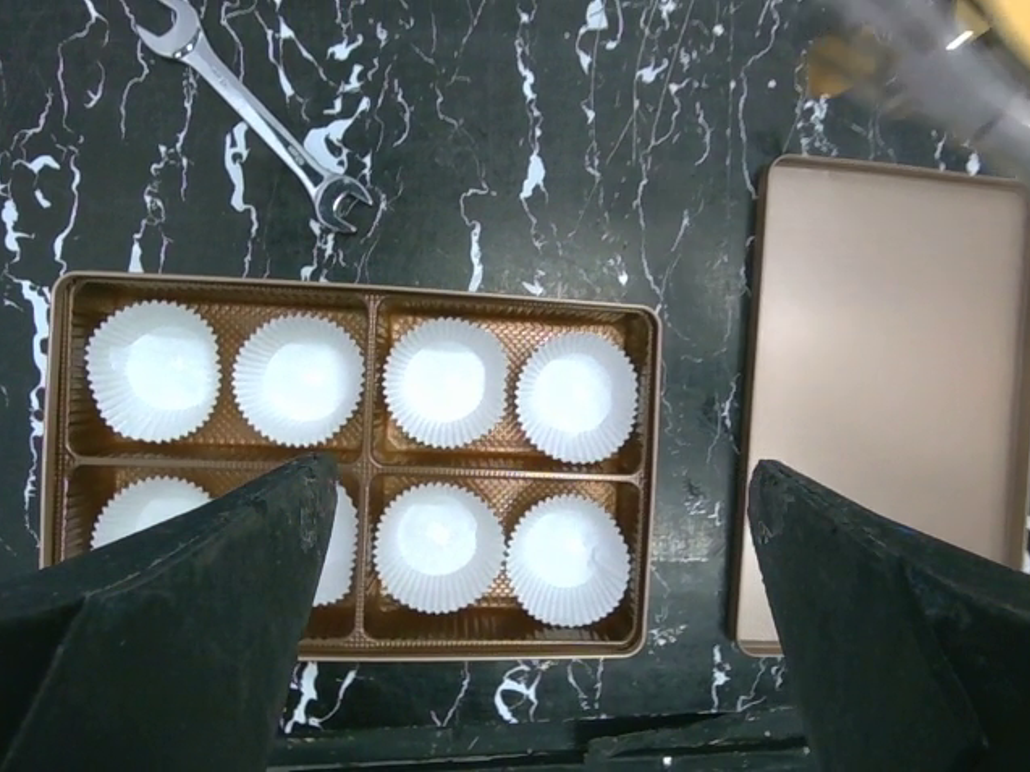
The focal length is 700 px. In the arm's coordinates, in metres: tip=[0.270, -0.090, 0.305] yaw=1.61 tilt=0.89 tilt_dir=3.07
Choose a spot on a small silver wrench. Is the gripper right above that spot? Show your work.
Small silver wrench: at (183, 44)
Spot straight below the gripper: (484, 425)
Error right in the image ≈ -0.176 m
Error up in the image ≈ 0.223 m
Image right, in the arm's axes = (cos(yaw), sin(yaw)) = (cos(1.61), sin(1.61)) = (-0.039, 0.999)
Image up, in the arm's axes = (-sin(yaw), cos(yaw)) = (-0.999, -0.039)
Move = error right × image right + error up × image up = -0.176 × (-0.039, 0.999) + 0.223 × (-0.999, -0.039) = (-0.216, -0.185) m
Goal = tip + move = (0.270, -0.090) + (-0.216, -0.185) = (0.054, -0.275) m
Distance to move = √((-0.216)² + (-0.185)²) = 0.284 m
Lined up (within 0.02 m)? 0.284 ≥ 0.02, so no
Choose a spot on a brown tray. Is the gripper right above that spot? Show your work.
Brown tray: at (364, 627)
Spot straight below the gripper: (484, 425)
Error right in the image ≈ -0.066 m
Error up in the image ≈ -0.110 m
Image right, in the arm's axes = (cos(yaw), sin(yaw)) = (cos(1.61), sin(1.61)) = (-0.039, 0.999)
Image up, in the arm's axes = (-sin(yaw), cos(yaw)) = (-0.999, -0.039)
Move = error right × image right + error up × image up = -0.066 × (-0.039, 0.999) + (-0.110) × (-0.999, -0.039) = (0.112, -0.062) m
Goal = tip + move = (0.270, -0.090) + (0.112, -0.062) = (0.382, -0.152) m
Distance to move = √(0.112² + (-0.062)²) = 0.128 m
Lined up (within 0.02 m)? 0.128 ≥ 0.02, so no
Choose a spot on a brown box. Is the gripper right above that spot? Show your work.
Brown box: at (903, 250)
Spot straight below the gripper: (484, 425)
Error right in the image ≈ 0.281 m
Error up in the image ≈ 0.115 m
Image right, in the arm's axes = (cos(yaw), sin(yaw)) = (cos(1.61), sin(1.61)) = (-0.039, 0.999)
Image up, in the arm's axes = (-sin(yaw), cos(yaw)) = (-0.999, -0.039)
Move = error right × image right + error up × image up = 0.281 × (-0.039, 0.999) + 0.115 × (-0.999, -0.039) = (-0.126, 0.276) m
Goal = tip + move = (0.270, -0.090) + (-0.126, 0.276) = (0.144, 0.186) m
Distance to move = √((-0.126)² + 0.276²) = 0.303 m
Lined up (within 0.02 m)? 0.303 ≥ 0.02, so no
